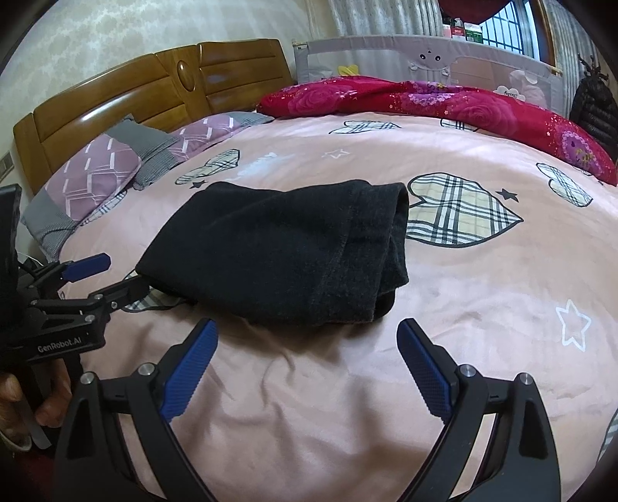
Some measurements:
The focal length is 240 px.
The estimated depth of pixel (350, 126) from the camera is 25.7 in.
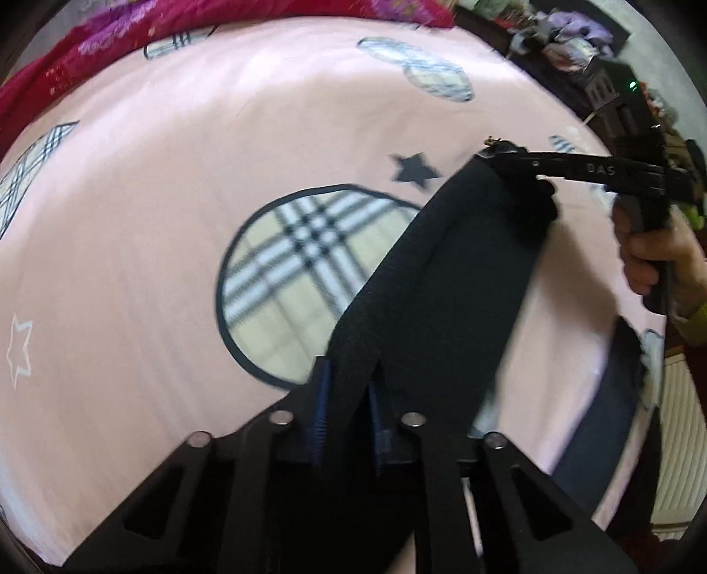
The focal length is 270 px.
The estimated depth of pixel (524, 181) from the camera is 7.8 in.
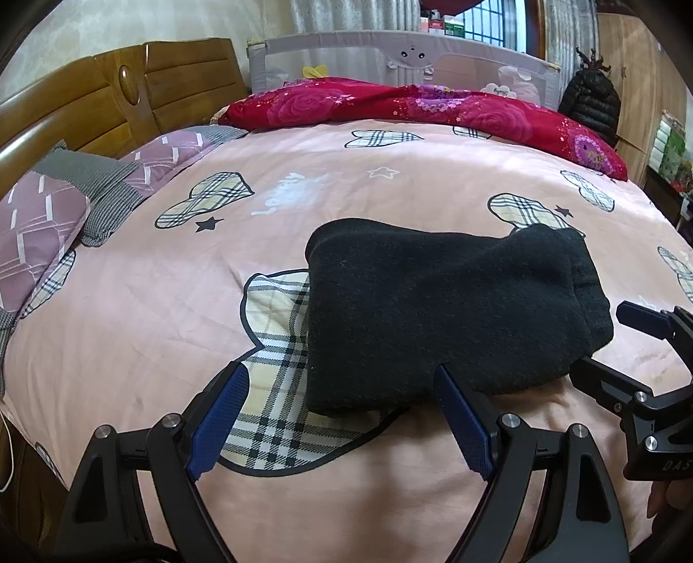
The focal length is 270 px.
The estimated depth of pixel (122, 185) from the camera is 17.4 in.
